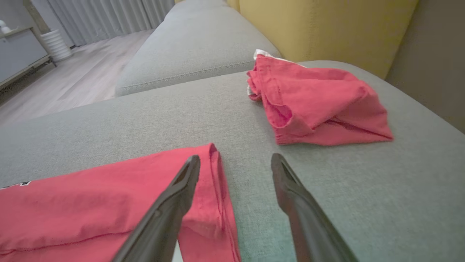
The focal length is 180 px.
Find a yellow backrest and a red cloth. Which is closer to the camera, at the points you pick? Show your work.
Yellow backrest: pixel (347, 31), depth ≈ 43.4 cm
Red cloth: pixel (325, 110), depth ≈ 18.2 cm
Compare the depths: 18.2 < 43.4
Closer: red cloth
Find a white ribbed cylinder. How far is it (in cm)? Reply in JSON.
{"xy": [52, 37], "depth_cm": 229.4}
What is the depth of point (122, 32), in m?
3.041
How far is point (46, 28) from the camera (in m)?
2.300
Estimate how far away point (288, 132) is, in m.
0.185
